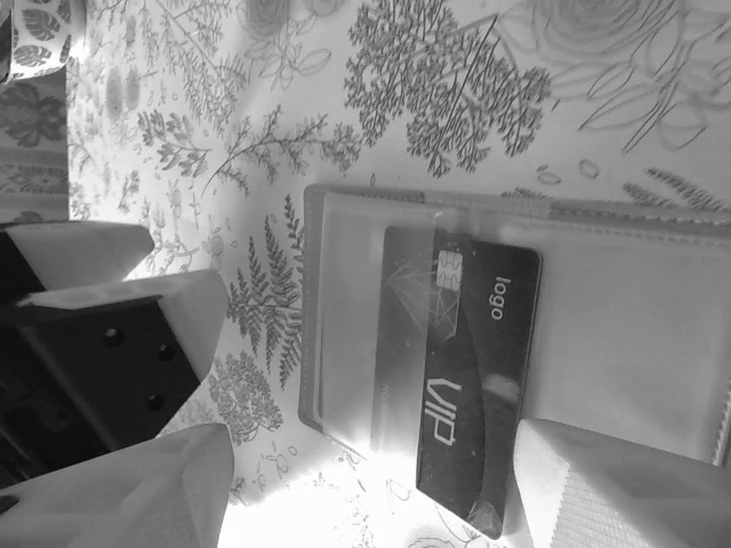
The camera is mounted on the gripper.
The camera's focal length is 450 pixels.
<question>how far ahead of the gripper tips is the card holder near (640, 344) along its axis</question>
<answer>Around 0.8 in</answer>
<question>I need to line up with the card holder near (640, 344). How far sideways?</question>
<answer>Right by 2.6 in</answer>
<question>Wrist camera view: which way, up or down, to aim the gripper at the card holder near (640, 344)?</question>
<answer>Up</answer>
